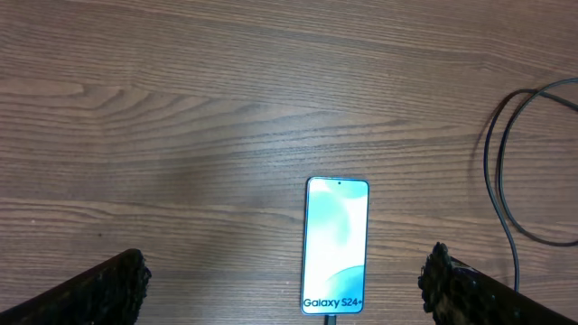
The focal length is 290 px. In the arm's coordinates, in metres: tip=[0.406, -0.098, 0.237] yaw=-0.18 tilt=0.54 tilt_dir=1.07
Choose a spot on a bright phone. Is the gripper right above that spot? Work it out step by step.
Bright phone: at (338, 195)
Going straight down, the gripper lands at: (248, 203)
Gap right in the picture ≈ 0.104 m
Gap up in the picture ≈ 0.010 m
Picture right, in the arm's axes = (cos(yaw), sin(yaw)) = (cos(-0.18), sin(-0.18)) = (0.984, -0.179)
Picture up, in the arm's axes = (-sin(yaw), cos(yaw)) = (0.179, 0.984)
Move = gap right × picture right + gap up × picture up = 0.104 × (0.984, -0.179) + 0.010 × (0.179, 0.984) = (0.104, -0.009) m
Target = tip + move = (0.406, -0.098) + (0.104, -0.009) = (0.510, -0.107) m
Length of the move = √(0.104² + (-0.009)²) = 0.104 m
Lined up (within 0.02 m)? 0.104 ≥ 0.02, so no
